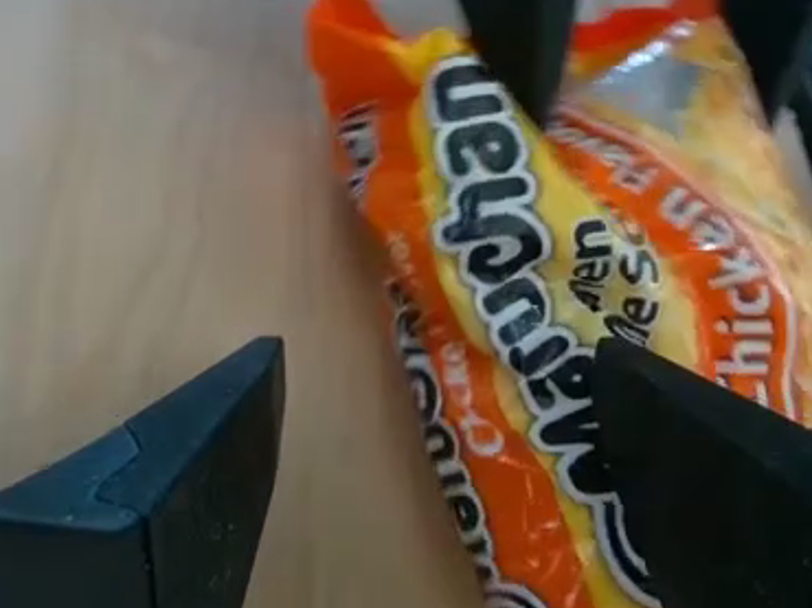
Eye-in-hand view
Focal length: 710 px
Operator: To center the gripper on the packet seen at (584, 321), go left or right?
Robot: right
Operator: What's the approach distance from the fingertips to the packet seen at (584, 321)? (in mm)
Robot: 9 millimeters
